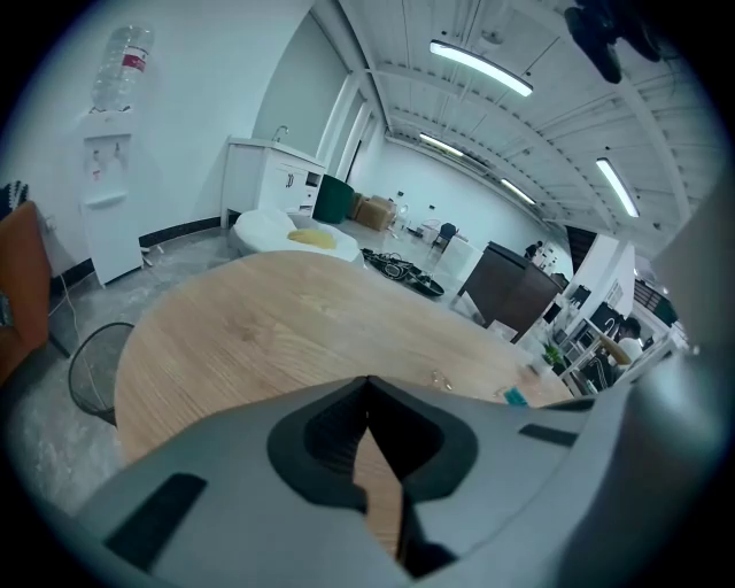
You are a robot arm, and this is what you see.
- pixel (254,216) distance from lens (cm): 103.0
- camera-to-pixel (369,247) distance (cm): 232.5
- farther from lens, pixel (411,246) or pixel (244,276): pixel (411,246)
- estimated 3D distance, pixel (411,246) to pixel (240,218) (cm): 328.6
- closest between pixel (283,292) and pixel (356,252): pixel (283,292)
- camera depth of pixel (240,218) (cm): 95.8
